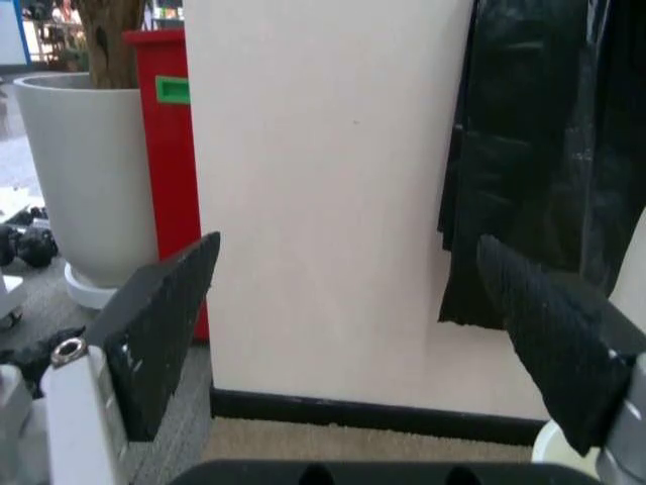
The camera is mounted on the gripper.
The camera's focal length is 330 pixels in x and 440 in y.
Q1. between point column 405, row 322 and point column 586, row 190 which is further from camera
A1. point column 405, row 322

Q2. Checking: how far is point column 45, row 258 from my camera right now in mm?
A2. 1190

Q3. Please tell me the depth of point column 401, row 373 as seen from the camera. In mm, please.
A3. 679

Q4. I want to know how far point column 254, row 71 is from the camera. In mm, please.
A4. 518

